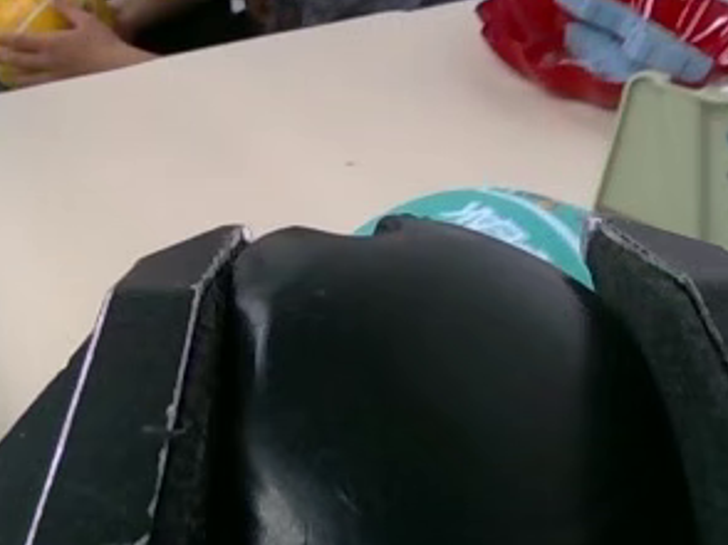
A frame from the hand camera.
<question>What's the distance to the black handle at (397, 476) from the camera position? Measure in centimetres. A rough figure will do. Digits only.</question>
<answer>7</answer>
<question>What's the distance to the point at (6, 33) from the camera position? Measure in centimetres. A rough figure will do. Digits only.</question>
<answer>120</answer>
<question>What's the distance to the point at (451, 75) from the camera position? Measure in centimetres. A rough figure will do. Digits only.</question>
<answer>85</answer>
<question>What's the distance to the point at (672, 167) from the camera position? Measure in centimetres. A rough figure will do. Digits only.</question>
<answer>59</answer>
